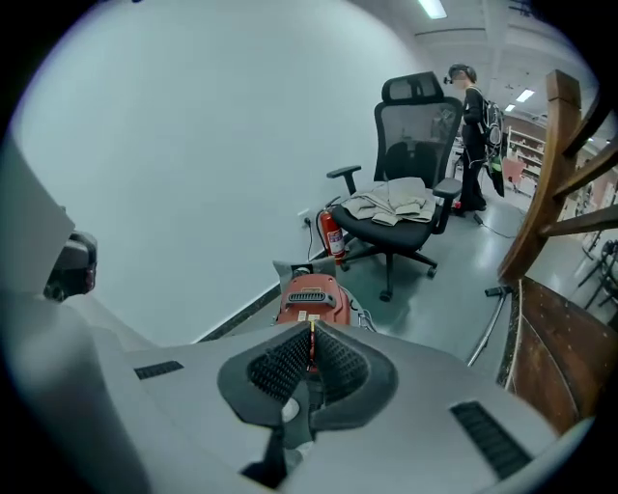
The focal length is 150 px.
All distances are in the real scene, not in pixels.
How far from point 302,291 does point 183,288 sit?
2.277 ft

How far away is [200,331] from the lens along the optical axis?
0.754 metres

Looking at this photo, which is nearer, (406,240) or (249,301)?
(406,240)

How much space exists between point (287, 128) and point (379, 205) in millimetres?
656

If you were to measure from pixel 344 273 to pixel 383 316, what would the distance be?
42.1cm

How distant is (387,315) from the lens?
30.05 inches

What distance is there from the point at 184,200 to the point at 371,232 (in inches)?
34.47

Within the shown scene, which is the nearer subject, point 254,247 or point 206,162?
point 206,162

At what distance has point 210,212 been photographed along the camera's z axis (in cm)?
60.9

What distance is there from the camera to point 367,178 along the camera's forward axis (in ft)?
3.766

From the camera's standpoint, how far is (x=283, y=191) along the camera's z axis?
0.791 m

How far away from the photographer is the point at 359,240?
4.353ft

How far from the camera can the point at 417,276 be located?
35.15 inches

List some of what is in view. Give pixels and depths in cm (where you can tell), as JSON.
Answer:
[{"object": "vacuum cleaner", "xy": [312, 299], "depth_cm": 39.6}, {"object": "office chair", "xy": [394, 233], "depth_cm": 58.8}, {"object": "person", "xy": [470, 134]}]

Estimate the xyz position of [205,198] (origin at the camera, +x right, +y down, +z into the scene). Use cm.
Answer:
(-50.3, -23.5, 57.1)

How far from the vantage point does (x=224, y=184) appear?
0.602 m

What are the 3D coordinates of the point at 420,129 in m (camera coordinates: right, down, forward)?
(0.608, -0.673, 0.571)

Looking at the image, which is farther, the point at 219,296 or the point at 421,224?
the point at 219,296
